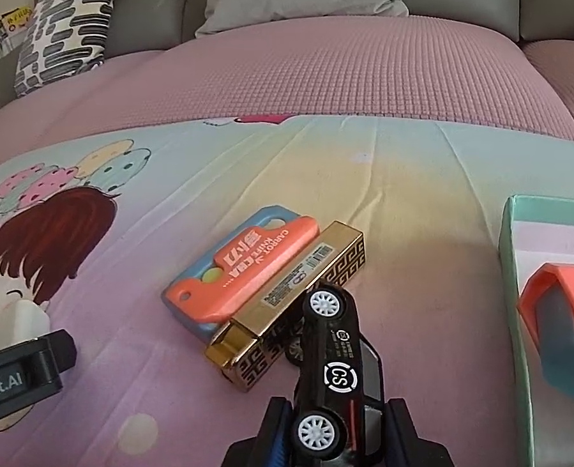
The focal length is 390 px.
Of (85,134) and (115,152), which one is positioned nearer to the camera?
(115,152)

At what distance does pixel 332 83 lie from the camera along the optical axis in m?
0.38

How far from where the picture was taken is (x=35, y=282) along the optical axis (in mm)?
214

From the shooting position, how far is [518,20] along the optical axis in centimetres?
65.0

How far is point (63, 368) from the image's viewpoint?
0.15m

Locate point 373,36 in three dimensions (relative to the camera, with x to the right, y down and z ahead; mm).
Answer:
(112, -284, 498)

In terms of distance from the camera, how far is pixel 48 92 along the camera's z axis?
2.688 feet

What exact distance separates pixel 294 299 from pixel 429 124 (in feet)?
0.63

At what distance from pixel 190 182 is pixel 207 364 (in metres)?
0.14

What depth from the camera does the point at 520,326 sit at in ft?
0.35

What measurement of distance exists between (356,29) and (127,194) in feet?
1.48

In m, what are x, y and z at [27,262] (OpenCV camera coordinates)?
(-0.181, 0.011, 0.230)

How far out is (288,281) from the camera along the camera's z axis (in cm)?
15.1

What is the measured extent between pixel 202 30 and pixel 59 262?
2.172 feet

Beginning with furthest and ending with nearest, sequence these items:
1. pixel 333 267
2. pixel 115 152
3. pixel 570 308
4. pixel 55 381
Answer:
pixel 115 152 > pixel 333 267 > pixel 55 381 > pixel 570 308

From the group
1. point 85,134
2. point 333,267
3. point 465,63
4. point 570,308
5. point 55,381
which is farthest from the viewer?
point 85,134

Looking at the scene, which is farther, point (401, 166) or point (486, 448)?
point (401, 166)

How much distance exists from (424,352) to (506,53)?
1.731ft

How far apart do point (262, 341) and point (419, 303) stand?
66 millimetres

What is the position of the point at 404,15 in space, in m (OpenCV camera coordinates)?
(0.196, -0.409, 0.619)

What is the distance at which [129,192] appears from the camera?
0.26 metres

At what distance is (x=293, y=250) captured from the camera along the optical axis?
6.49 inches
